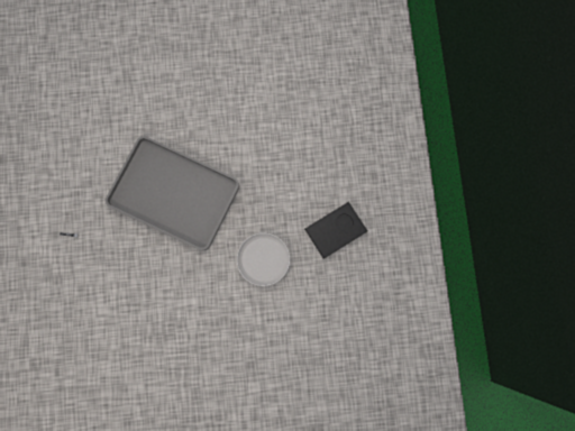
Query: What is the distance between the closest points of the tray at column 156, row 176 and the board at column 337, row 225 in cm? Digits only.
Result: 10
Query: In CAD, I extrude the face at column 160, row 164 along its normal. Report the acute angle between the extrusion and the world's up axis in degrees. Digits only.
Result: 0
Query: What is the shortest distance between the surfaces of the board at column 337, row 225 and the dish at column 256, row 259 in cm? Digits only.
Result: 3
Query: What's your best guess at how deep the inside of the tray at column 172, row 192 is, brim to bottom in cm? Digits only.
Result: 1
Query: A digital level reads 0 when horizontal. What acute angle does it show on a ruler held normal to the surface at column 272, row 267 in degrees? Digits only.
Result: 90
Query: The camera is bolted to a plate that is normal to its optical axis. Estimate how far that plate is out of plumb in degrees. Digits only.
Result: 81
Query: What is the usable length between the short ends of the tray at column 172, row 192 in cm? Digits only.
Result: 14
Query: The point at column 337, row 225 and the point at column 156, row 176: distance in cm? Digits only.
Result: 24
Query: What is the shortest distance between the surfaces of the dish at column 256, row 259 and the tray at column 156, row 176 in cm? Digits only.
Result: 4
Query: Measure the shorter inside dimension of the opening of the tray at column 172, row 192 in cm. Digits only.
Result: 10
